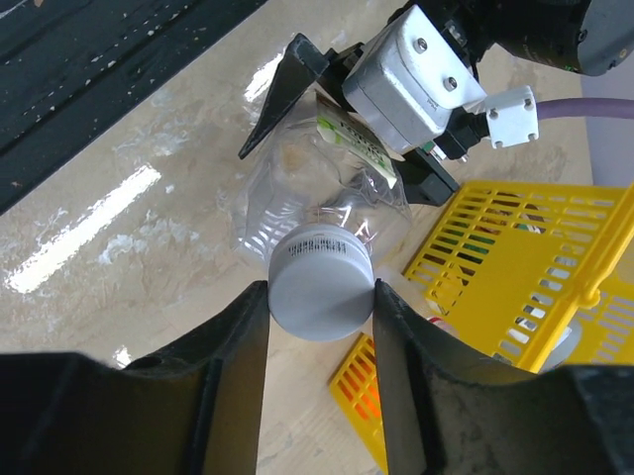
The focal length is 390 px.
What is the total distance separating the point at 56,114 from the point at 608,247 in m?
0.51

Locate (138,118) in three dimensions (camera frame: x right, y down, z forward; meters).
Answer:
(-0.163, -0.109, 0.337)

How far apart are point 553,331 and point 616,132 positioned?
568mm

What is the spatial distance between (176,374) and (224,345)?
2.3 cm

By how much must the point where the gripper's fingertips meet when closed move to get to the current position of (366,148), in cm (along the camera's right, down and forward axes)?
(2.2, -6.4, 4.3)

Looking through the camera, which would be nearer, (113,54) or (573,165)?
(113,54)

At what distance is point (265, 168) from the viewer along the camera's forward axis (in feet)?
0.59

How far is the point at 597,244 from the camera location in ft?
1.28

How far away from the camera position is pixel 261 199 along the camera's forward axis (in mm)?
179

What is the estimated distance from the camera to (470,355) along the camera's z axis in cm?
7.9

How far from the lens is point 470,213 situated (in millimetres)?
545

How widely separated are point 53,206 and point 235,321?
0.30 metres

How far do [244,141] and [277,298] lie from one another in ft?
0.96

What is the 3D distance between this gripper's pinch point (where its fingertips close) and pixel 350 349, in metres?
0.45

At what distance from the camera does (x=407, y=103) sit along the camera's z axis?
0.15 meters

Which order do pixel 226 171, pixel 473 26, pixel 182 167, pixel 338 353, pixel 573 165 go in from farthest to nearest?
pixel 573 165 > pixel 338 353 > pixel 226 171 > pixel 182 167 > pixel 473 26

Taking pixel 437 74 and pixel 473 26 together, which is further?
pixel 473 26

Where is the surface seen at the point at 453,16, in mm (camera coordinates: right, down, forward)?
(72, -128, 216)

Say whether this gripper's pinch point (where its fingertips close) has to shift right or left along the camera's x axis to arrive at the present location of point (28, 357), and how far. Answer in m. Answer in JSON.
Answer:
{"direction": "left", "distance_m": 0.025}

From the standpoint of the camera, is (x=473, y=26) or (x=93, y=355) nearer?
(x=473, y=26)

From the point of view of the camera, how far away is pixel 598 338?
1.978 feet

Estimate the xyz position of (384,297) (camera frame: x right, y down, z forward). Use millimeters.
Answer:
(20, 18, 127)

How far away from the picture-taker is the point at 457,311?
0.48m

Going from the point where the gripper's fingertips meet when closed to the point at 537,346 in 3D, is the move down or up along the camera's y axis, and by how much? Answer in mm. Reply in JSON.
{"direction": "down", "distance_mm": 84}

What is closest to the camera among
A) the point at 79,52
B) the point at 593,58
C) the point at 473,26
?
the point at 593,58

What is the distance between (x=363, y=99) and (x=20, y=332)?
36.2cm

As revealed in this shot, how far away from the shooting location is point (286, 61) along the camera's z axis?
202 millimetres
